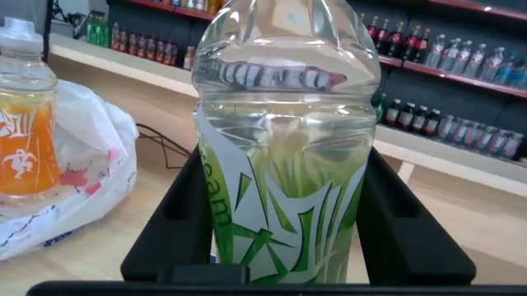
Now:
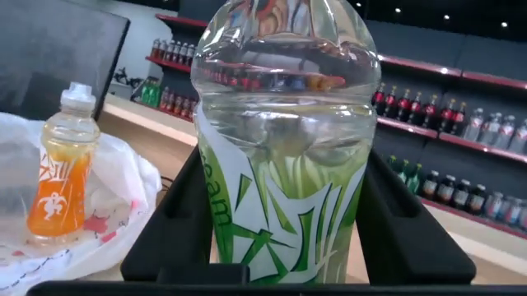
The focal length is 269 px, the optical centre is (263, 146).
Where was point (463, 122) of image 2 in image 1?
[425, 50]
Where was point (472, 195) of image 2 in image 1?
[427, 119]
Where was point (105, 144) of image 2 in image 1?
[66, 91]
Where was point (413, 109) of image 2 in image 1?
[380, 38]
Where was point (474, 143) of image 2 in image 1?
[434, 70]
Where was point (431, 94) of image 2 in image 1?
[397, 21]
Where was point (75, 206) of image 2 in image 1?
[47, 162]
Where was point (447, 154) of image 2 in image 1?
[409, 82]
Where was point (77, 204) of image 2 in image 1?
[49, 159]
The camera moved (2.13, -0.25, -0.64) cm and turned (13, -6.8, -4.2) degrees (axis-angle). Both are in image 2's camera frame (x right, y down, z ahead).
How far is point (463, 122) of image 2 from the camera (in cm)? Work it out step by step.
Match in image 1: (425, 50)
Lens distortion: small
Without the rotation = (425, 50) rotated by (-13, 6.8, 4.2) degrees = (467, 123)
Parallax in x = 467 - 463 = 4 px, too small to triangulate
Depth by eye: about 152.6 cm
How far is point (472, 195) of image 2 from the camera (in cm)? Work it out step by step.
Match in image 1: (427, 119)
Lens distortion: small
Without the rotation = (427, 119) rotated by (-13, 6.8, 4.2) degrees = (476, 195)
Parallax in x = 476 - 472 = 4 px, too small to triangulate
Depth by eye: about 147.4 cm
